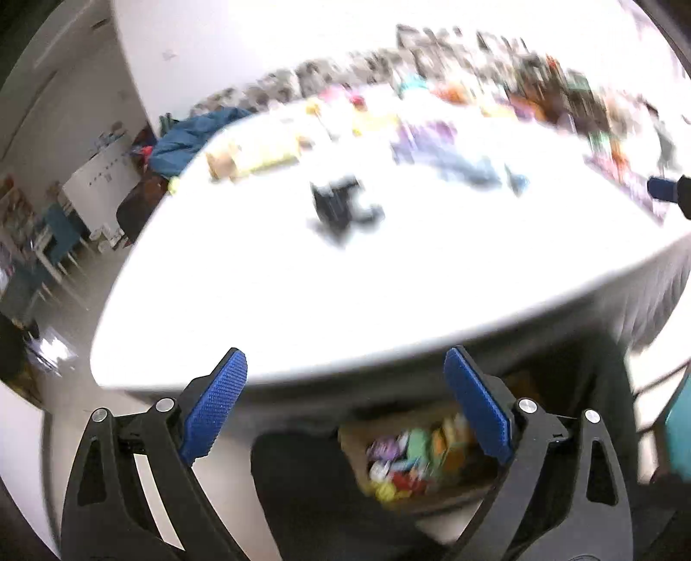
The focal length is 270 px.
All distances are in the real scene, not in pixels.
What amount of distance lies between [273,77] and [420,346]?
6.072 feet

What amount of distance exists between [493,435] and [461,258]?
12.0 centimetres

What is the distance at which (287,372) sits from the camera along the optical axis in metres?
0.14

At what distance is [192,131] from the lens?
3.766 ft

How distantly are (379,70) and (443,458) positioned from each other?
1.96 metres

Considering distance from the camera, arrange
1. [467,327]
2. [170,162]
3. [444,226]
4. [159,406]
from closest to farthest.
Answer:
[159,406]
[467,327]
[444,226]
[170,162]

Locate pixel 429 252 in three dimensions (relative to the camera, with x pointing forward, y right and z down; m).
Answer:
(0.170, 0.057, -0.020)

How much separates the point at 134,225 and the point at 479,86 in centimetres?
174.4

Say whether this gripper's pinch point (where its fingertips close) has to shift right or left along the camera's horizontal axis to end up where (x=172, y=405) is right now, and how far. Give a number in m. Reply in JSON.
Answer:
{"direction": "left", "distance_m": 0.055}

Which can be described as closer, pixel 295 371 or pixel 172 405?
pixel 172 405

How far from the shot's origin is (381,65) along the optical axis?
1268 millimetres

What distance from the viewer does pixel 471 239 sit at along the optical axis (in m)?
0.17

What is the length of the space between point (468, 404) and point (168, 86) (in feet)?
7.56

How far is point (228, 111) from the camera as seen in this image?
1.17 m

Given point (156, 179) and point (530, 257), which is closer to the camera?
point (530, 257)

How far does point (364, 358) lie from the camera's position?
5.20 inches

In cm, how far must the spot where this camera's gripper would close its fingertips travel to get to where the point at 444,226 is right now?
12.0

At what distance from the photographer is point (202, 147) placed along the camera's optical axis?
1156 millimetres

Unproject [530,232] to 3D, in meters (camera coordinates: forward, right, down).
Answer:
(0.163, 0.140, -0.038)

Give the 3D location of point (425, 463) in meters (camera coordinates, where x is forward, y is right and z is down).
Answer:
(0.550, 0.210, 0.471)

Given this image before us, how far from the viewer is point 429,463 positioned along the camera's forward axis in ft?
1.80

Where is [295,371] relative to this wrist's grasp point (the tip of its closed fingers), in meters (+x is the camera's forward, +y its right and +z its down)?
(0.006, -0.026, 0.013)

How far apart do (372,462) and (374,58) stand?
201.4 centimetres

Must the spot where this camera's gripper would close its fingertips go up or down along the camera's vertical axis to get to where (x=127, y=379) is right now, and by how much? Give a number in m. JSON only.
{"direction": "down", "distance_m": 0.044}

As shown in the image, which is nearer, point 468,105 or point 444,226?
point 444,226

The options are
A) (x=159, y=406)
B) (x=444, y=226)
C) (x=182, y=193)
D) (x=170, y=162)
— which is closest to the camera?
(x=159, y=406)

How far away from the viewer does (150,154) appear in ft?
3.69
